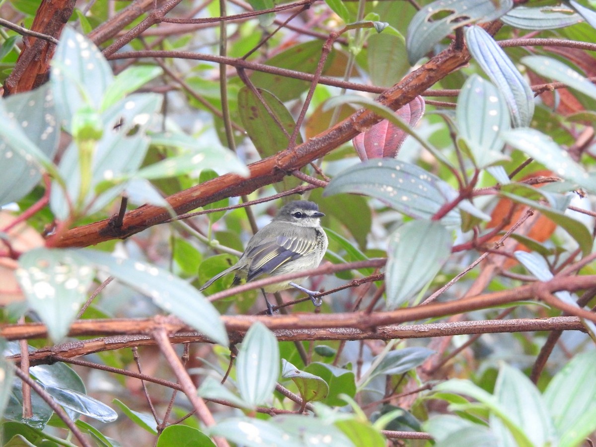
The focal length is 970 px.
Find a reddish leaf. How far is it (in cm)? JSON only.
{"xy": [388, 133], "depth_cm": 75.8}
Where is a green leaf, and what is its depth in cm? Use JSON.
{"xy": [164, 292], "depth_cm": 52.1}
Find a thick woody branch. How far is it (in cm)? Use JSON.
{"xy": [270, 163], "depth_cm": 72.4}
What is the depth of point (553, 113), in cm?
108.3
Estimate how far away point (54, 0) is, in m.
0.754
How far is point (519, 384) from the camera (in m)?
0.525
